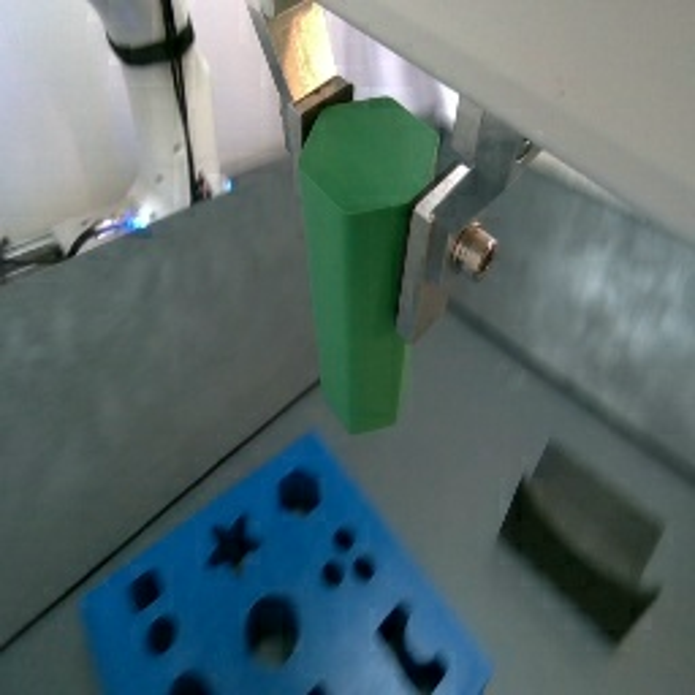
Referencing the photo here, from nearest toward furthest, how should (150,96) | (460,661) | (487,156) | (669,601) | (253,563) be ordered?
(487,156) → (460,661) → (253,563) → (669,601) → (150,96)

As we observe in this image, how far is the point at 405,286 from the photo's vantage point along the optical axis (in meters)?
0.130

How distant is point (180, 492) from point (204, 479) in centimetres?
2.8

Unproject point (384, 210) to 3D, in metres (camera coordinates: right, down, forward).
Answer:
(0.012, -0.027, 0.111)

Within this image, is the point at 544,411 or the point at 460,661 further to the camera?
the point at 544,411

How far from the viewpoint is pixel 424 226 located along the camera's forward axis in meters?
0.109

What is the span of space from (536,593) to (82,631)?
411mm

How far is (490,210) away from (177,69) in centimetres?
46.6

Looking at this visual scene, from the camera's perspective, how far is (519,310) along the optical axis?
0.616m

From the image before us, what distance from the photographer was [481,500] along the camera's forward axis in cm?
46.4

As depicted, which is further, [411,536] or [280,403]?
[280,403]

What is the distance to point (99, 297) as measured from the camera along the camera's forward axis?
407 mm

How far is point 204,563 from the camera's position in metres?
0.351

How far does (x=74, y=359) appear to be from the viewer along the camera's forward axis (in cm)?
39.0

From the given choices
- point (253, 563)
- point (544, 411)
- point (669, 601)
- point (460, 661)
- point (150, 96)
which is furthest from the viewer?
point (544, 411)

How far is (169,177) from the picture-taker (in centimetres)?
57.4

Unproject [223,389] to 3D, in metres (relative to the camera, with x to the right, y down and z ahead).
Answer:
(-0.129, 0.033, 0.475)

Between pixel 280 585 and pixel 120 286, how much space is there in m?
0.266

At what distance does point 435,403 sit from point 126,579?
14.71 inches

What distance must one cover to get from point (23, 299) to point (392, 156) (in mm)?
385

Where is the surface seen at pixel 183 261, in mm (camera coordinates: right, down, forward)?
(-169, -72, 459)

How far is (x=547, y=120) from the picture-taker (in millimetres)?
70

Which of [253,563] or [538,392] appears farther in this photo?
[538,392]
